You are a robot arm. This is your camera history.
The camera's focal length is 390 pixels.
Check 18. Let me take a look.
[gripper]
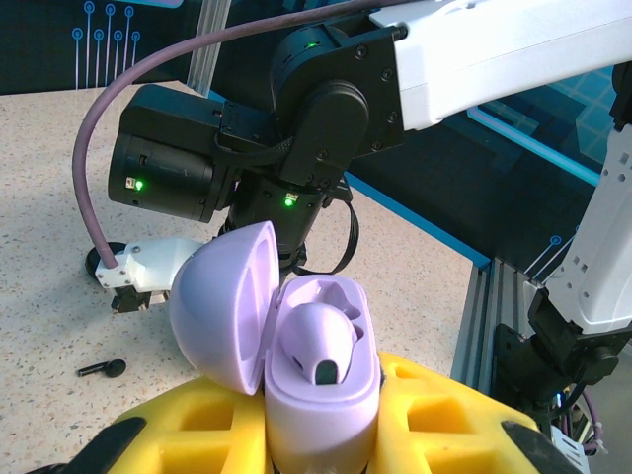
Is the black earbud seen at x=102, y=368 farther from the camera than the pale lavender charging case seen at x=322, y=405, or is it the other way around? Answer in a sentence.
Of the black earbud seen at x=102, y=368 and the pale lavender charging case seen at x=322, y=405, the one with the larger depth is the black earbud.
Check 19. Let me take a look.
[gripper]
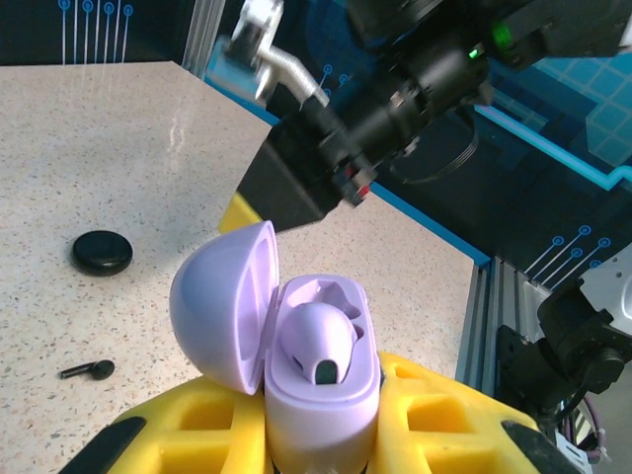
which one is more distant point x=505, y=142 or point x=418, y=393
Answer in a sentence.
Between point x=418, y=393 and point x=505, y=142, the one that lies farther from the camera is point x=505, y=142.
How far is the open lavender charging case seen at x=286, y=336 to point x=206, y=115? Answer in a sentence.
The distance of the open lavender charging case seen at x=286, y=336 from point x=206, y=115 is about 26 inches.
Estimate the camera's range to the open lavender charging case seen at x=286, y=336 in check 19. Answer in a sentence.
Looking through the camera, the open lavender charging case seen at x=286, y=336 in check 19 is about 3 inches away.
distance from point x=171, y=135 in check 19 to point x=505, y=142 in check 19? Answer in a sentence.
The 3D distance between point x=171, y=135 in check 19 and point x=505, y=142 in check 19 comes to 21 inches.
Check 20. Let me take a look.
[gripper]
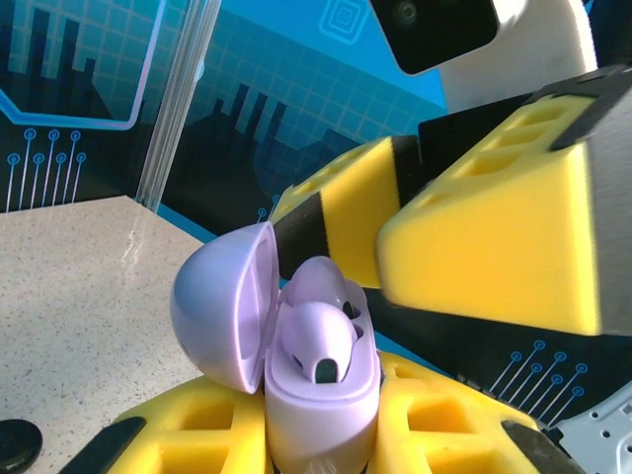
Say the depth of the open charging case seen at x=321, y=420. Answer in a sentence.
In this image, the depth of the open charging case seen at x=321, y=420 is roughly 2 inches.
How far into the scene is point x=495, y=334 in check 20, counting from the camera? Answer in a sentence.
The distance between the lens and point x=495, y=334 in check 20 is 26 inches.
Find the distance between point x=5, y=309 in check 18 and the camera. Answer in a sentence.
In camera coordinates, point x=5, y=309 in check 18 has a depth of 12 inches.
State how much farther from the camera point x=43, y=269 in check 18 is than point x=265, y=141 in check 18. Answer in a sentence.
The depth of point x=43, y=269 in check 18 exceeds that of point x=265, y=141 in check 18 by 5 inches.
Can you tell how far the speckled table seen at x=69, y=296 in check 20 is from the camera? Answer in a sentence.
The speckled table seen at x=69, y=296 in check 20 is at a depth of 19 inches.
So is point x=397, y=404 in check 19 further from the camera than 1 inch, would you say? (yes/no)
yes
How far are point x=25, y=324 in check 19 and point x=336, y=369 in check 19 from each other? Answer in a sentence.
In the real scene, point x=25, y=324 in check 19 and point x=336, y=369 in check 19 are separated by 12 inches, point to point.
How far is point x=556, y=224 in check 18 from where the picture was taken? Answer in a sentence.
From where the picture was taken, point x=556, y=224 in check 18 is about 27 inches away.
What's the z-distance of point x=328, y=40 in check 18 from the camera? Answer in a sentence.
From where the picture was taken, point x=328, y=40 in check 18 is about 7 inches away.
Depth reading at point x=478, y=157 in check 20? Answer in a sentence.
The distance between the lens and point x=478, y=157 in check 20 is 3 inches.
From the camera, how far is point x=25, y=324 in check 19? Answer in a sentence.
Looking through the camera, point x=25, y=324 in check 19 is about 11 inches away.
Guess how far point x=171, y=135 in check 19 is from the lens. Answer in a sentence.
Seen from the camera, point x=171, y=135 in check 19 lies at a depth of 22 inches.
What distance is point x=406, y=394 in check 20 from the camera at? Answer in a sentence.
The camera is separated from point x=406, y=394 in check 20 by 3 inches.
